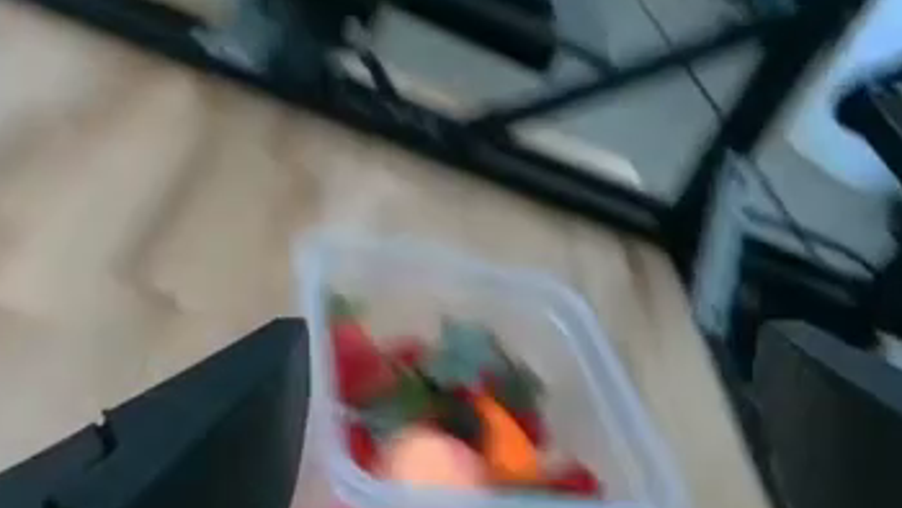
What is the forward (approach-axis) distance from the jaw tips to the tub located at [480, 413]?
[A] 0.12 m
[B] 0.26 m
B
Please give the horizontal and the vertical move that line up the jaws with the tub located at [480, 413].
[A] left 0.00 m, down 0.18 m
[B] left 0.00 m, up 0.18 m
A
